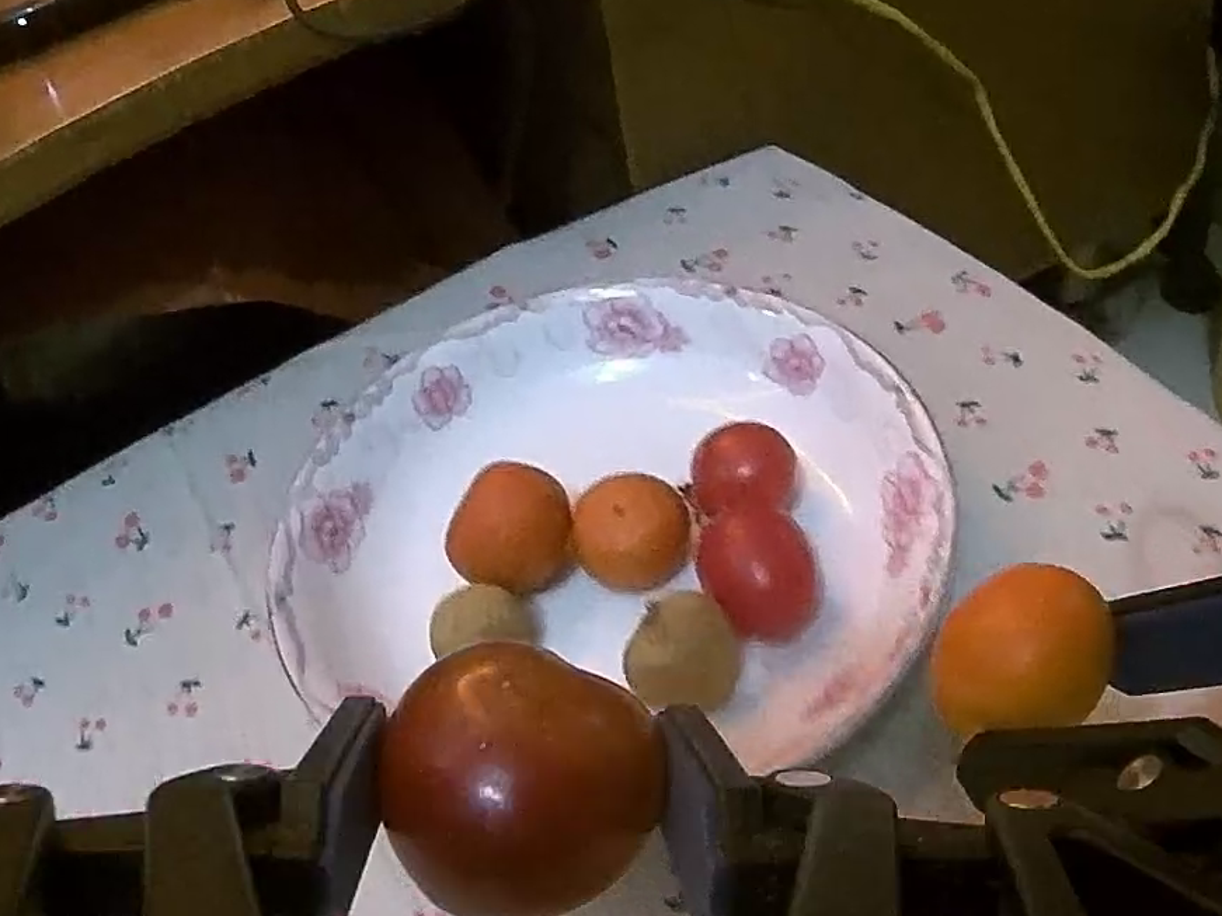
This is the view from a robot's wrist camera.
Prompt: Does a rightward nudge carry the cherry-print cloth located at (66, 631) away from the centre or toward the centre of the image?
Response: toward the centre

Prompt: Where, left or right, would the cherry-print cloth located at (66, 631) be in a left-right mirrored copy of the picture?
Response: right

